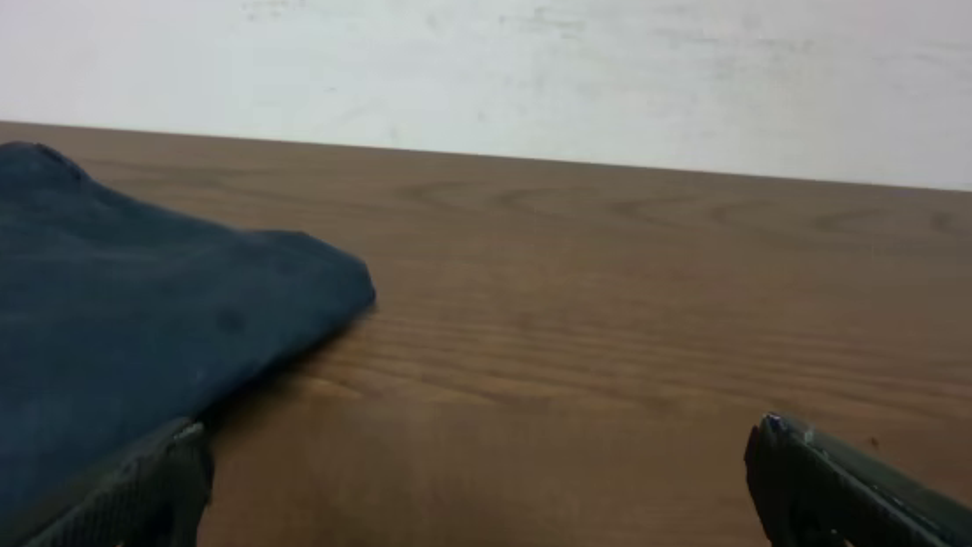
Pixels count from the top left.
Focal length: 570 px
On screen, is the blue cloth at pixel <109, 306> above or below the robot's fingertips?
Above.
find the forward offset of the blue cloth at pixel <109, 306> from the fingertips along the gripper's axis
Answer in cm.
14.2 cm.
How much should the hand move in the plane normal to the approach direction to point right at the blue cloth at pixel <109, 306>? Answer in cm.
16.5 cm to the left, 6.3 cm down.
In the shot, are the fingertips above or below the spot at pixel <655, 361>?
Below.
